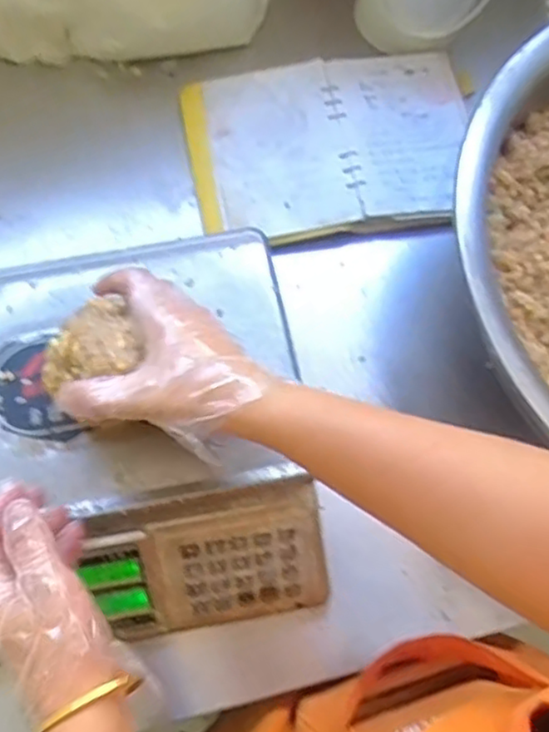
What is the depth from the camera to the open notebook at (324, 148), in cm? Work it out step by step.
Edges: (187, 151), (468, 115)
Actual size across the view ≈ 31.2 cm
Size in the image = √((468 − 187)² + (151 − 115)²) = 283 px
Focal length ≈ 670 px
Distance = focal length × actual size ÷ size in the image = 670 × 31.2 ÷ 283 = 73.9 cm
